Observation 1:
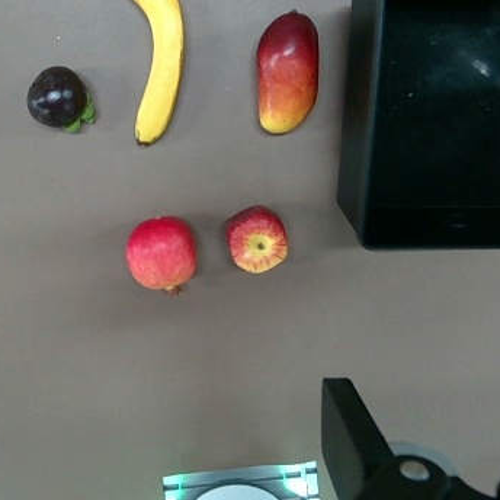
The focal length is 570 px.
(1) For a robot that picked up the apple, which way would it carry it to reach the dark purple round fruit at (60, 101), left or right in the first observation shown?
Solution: left
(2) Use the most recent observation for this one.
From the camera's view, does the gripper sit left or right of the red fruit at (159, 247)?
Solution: right
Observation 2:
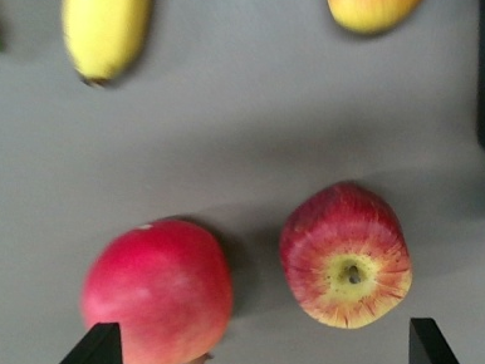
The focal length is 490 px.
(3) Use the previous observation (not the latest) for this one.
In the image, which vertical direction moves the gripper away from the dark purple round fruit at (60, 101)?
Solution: down
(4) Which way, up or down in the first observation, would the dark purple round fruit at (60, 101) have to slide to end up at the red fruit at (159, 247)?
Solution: down
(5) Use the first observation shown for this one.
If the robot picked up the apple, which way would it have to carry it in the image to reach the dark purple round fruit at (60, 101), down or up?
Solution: up
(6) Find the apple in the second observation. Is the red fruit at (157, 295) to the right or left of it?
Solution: left
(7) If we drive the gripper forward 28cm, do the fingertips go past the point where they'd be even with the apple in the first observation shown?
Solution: no
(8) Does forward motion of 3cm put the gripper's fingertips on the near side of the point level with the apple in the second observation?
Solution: yes
